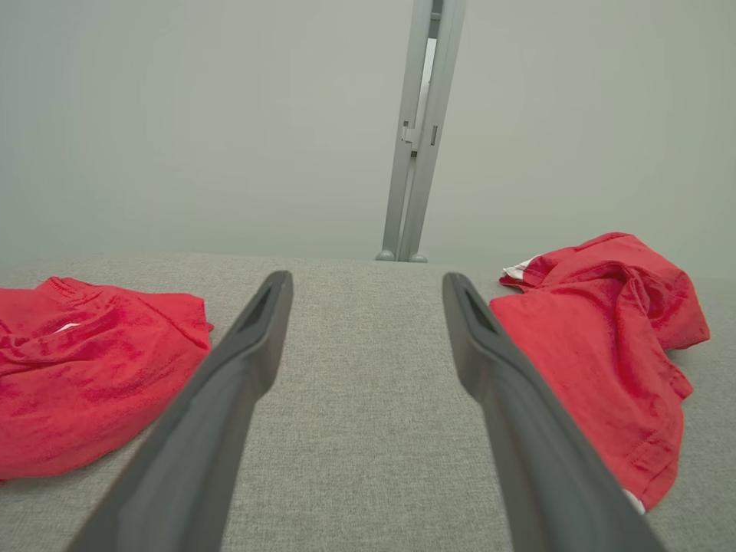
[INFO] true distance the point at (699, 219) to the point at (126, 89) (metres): 1.184
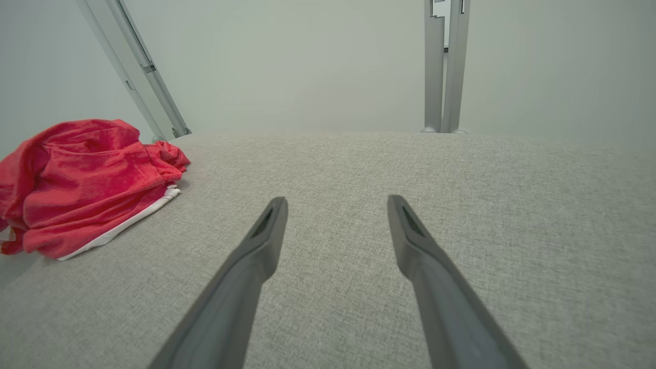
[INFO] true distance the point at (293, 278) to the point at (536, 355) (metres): 0.126
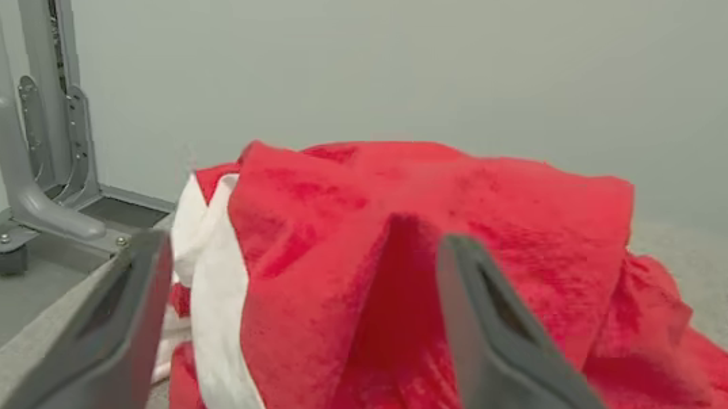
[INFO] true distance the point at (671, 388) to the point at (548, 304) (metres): 0.054
